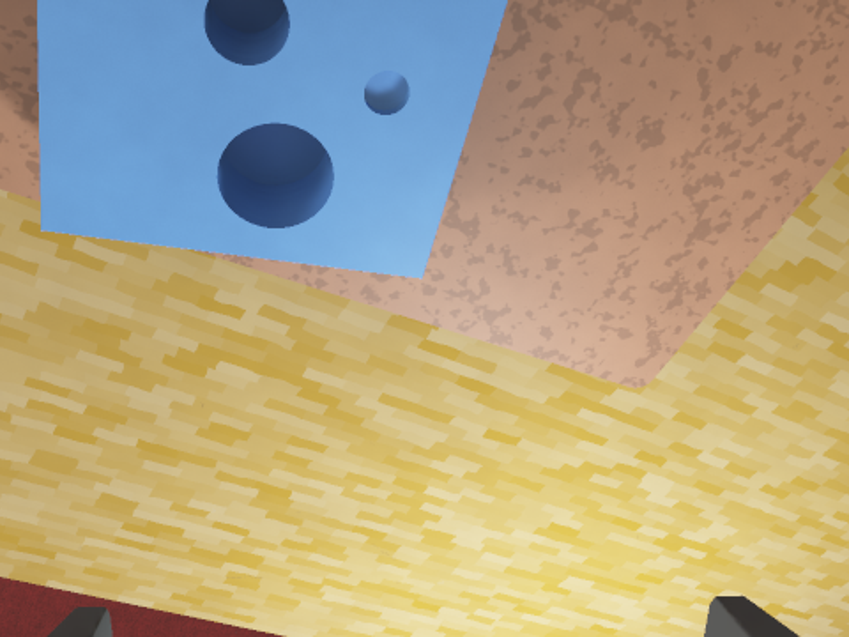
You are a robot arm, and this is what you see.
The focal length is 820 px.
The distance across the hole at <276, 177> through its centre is 5.3 cm.
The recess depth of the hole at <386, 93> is 0.5 cm.
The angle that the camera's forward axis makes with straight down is 38°.
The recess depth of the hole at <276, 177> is 4.3 cm.
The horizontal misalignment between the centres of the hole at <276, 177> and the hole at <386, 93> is 6.2 cm.
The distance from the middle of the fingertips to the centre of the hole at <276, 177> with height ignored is 6.7 cm.
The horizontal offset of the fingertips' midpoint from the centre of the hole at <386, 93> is 4.0 cm.
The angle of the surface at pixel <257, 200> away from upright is 0°.
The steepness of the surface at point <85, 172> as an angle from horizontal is 0°.
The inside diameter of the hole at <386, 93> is 2.0 cm.
